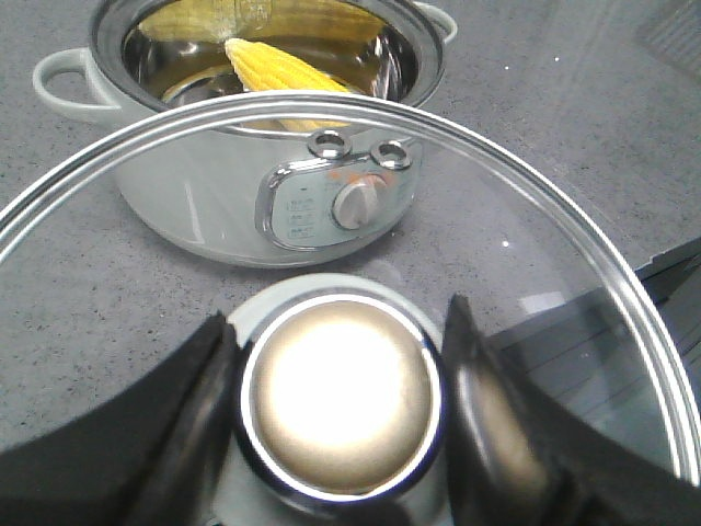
dist the surface at (246, 81) to the surface at (44, 488) (cm) = 41.6
measured depth of the surface at (157, 65) (cm) = 42.0
the surface at (400, 169)/the surface at (44, 488) closer to camera = surface at (44, 488)
distance camera to the surface at (677, 66) (cm) = 70.3
